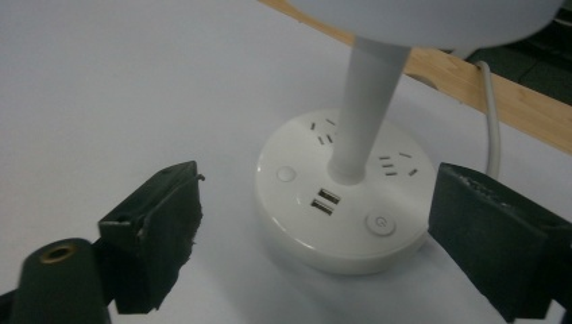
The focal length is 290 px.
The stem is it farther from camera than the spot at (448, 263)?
no

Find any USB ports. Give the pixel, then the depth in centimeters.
(324, 201), 17.5 centimetres

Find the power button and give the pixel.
(381, 224)

